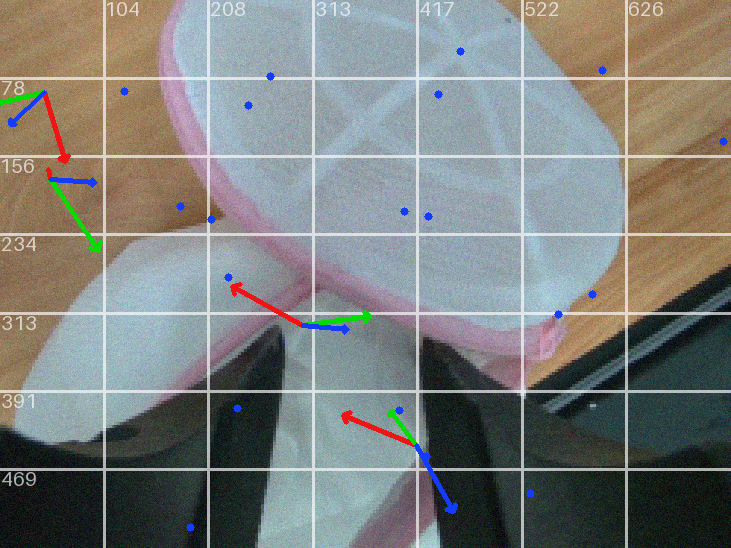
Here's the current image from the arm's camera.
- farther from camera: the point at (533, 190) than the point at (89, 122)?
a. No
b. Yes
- a
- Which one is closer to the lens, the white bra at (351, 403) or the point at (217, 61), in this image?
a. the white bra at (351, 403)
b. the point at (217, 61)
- b
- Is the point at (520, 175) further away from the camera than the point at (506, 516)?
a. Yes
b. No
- a
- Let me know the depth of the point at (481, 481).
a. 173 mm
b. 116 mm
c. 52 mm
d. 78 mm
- d
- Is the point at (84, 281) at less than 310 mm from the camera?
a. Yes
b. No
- a
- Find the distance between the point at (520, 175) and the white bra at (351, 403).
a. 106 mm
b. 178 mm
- a
